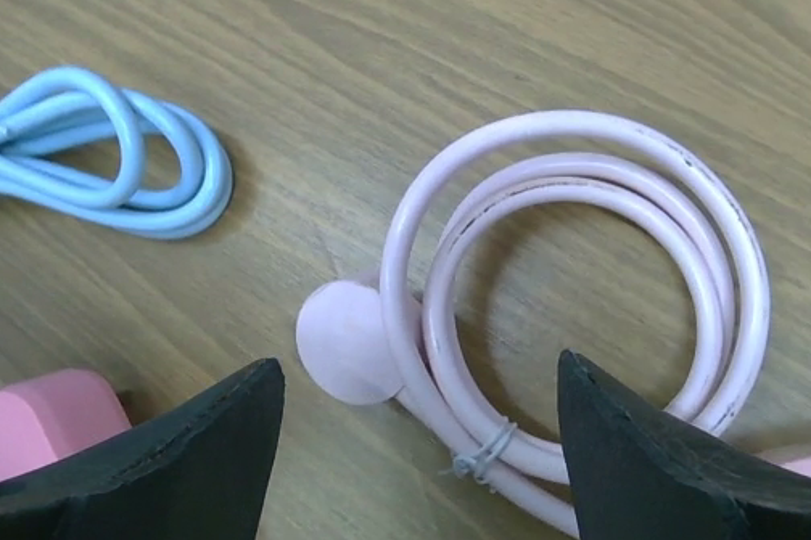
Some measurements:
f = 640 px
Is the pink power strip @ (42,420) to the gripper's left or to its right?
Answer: Left.
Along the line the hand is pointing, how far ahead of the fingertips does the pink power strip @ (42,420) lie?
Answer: 0.6 cm.
